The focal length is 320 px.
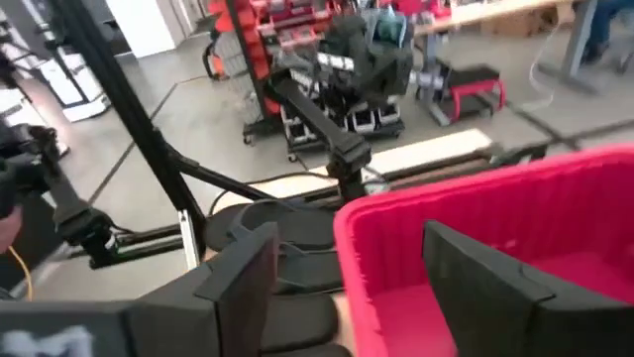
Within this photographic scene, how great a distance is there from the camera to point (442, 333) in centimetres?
46.0

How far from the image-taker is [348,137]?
2.113 feet

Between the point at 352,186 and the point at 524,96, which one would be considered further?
the point at 524,96

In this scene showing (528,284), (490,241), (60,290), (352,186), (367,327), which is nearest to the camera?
(528,284)

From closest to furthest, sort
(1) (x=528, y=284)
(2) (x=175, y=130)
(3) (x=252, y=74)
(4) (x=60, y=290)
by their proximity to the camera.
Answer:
(1) (x=528, y=284), (4) (x=60, y=290), (3) (x=252, y=74), (2) (x=175, y=130)

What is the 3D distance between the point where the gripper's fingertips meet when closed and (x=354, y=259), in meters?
0.276

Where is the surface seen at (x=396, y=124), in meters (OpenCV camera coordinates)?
(0.608, -0.429, 2.464)

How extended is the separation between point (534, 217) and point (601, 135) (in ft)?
7.435

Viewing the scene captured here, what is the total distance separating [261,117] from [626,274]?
2.735 meters

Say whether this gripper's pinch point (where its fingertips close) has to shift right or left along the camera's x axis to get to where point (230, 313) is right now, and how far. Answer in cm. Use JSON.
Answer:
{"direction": "left", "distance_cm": 2.8}

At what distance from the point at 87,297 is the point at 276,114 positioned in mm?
1876

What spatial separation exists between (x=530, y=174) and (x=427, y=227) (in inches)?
17.01

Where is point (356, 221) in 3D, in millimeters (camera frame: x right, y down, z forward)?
(53, 58, 448)

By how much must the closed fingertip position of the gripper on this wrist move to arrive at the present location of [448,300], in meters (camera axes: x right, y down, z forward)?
(0.026, 0.015, -0.021)

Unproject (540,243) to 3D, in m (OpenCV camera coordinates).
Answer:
(0.346, 0.099, 0.490)

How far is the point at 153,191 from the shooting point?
260.2 centimetres

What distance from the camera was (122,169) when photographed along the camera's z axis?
3.024m

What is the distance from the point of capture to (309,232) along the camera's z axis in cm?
68.3

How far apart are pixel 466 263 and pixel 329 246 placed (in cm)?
59.1

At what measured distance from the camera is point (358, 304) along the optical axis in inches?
12.80

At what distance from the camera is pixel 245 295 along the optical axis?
0.072m

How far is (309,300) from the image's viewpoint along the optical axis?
1.818 feet

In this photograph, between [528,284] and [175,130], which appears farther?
[175,130]

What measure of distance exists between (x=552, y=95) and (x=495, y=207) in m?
2.816

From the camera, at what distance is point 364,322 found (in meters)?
0.310

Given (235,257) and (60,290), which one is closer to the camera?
(235,257)

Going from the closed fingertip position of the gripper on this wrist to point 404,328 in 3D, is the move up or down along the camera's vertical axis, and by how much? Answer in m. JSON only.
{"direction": "down", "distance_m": 0.206}
